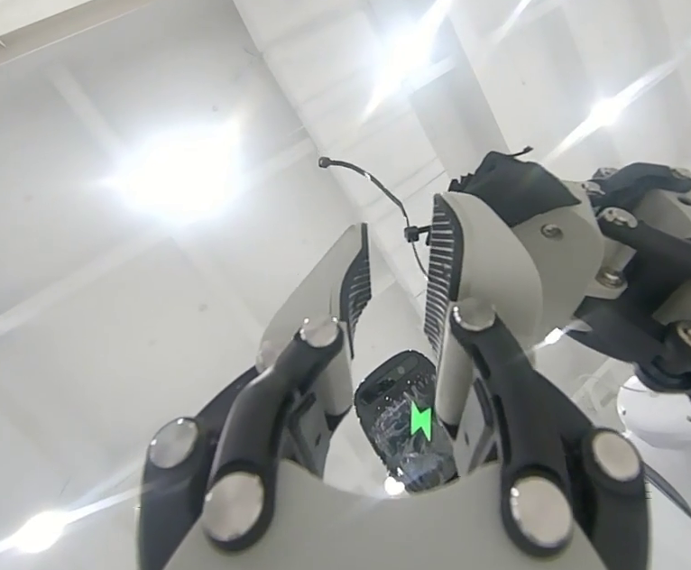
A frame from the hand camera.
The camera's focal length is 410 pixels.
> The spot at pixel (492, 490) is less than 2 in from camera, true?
nope
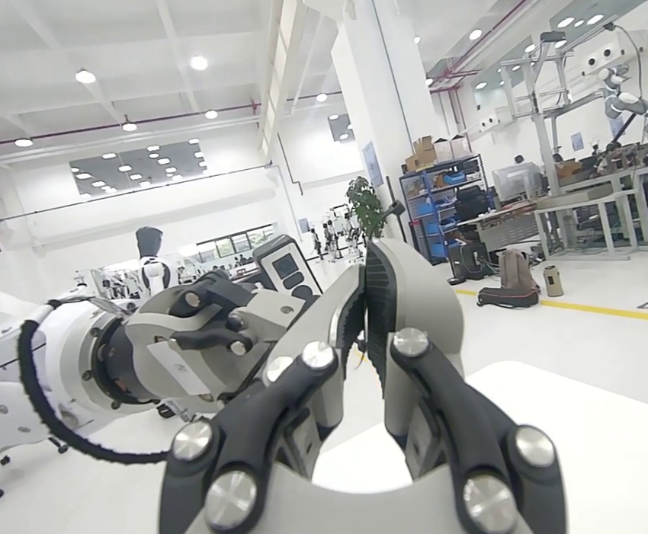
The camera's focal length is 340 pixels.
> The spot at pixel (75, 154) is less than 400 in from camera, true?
yep
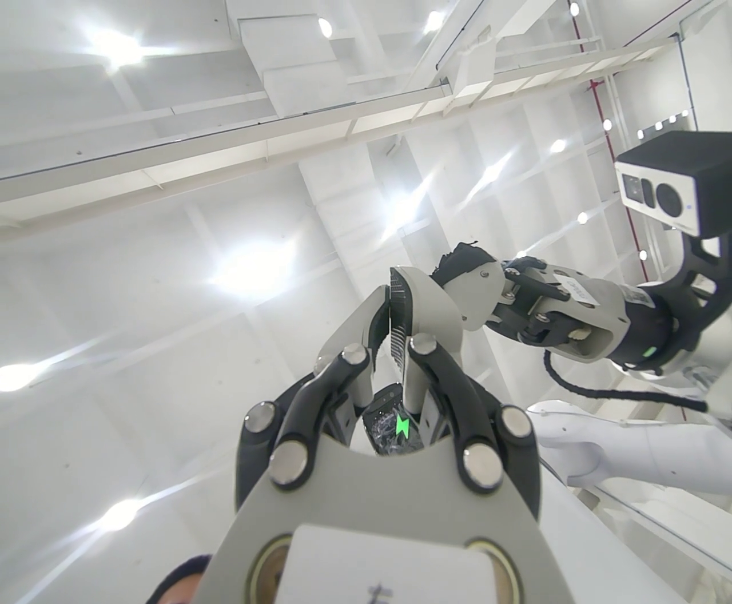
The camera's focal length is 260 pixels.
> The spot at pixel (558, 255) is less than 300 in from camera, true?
yep
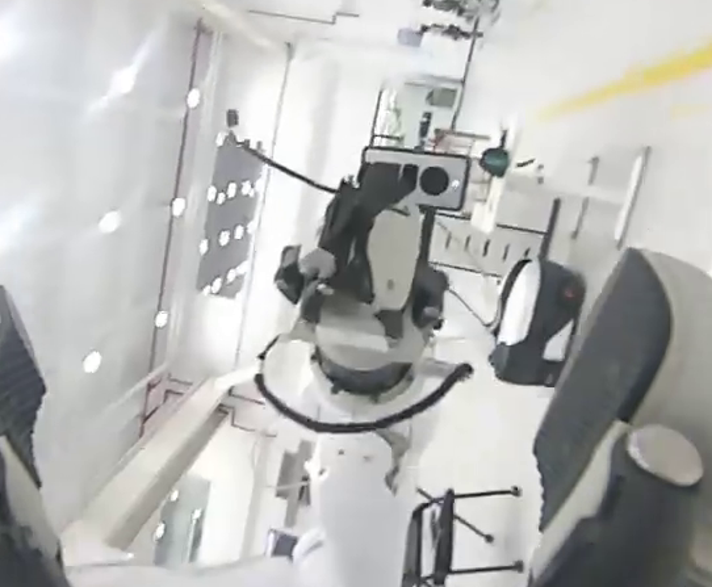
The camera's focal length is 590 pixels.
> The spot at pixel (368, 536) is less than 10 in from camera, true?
nope
